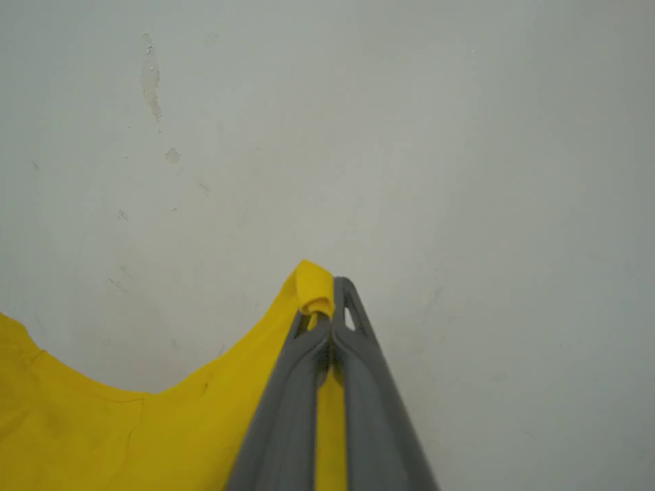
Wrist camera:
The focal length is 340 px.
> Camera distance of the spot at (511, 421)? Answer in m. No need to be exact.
around 0.42 m
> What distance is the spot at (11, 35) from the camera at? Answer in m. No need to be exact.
around 0.36 m
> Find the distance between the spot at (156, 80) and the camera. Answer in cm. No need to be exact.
around 36 cm
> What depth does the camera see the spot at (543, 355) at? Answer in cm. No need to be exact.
around 39 cm
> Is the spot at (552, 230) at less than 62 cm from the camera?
yep
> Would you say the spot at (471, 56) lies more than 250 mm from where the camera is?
yep
